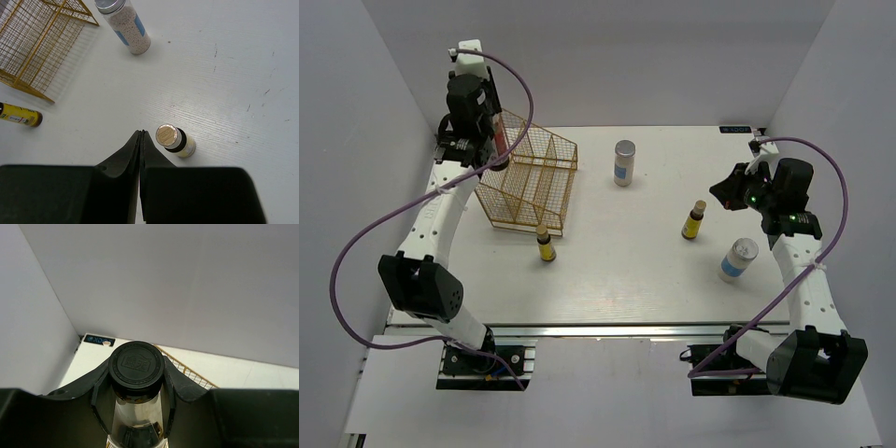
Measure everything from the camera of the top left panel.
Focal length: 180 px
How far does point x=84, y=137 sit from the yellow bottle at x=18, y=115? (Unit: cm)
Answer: 17.2 cm
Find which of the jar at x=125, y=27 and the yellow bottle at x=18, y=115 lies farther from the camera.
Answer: the yellow bottle
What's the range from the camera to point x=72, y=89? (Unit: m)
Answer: 0.491 m
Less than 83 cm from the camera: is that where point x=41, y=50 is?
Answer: yep
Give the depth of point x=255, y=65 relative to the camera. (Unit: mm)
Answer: 355 mm
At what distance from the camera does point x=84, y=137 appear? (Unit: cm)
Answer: 44.1 cm
